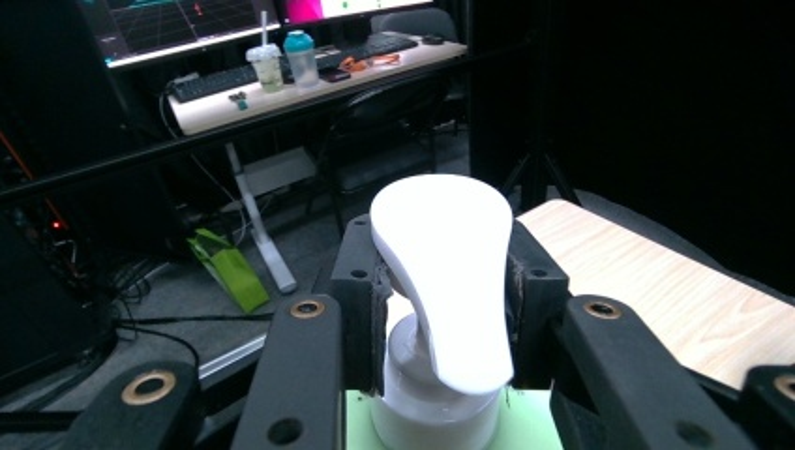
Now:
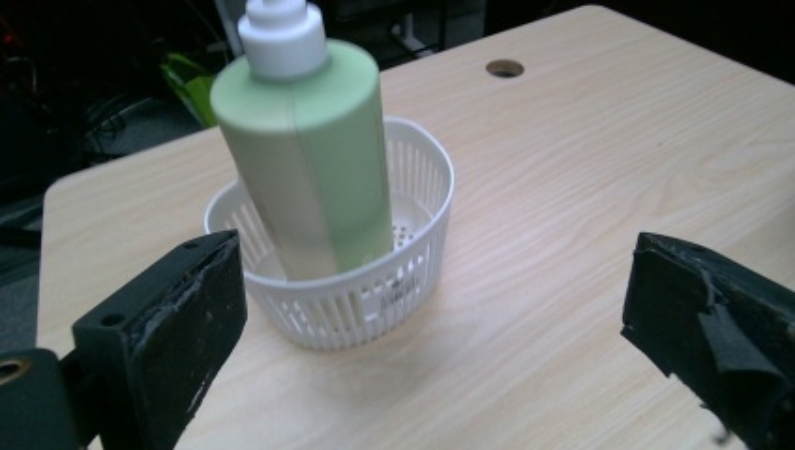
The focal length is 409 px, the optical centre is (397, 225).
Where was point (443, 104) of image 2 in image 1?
hidden
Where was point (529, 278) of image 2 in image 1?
out of view
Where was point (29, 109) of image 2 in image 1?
[70, 291]
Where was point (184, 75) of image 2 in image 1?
[209, 249]
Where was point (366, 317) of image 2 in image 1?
out of view
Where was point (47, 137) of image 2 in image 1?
[83, 315]
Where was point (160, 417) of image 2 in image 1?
on the gripper
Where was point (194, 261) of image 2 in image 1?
on the gripper
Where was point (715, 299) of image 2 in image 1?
on the gripper
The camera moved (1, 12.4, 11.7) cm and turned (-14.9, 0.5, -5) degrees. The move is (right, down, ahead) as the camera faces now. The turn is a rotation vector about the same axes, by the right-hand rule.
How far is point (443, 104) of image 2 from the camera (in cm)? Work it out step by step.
Same point in image 1: hidden, so can't triangulate
Estimated depth: about 49.4 cm
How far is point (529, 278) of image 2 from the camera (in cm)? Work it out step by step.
Same point in image 1: out of view, so can't triangulate
Estimated depth: about 32.8 cm
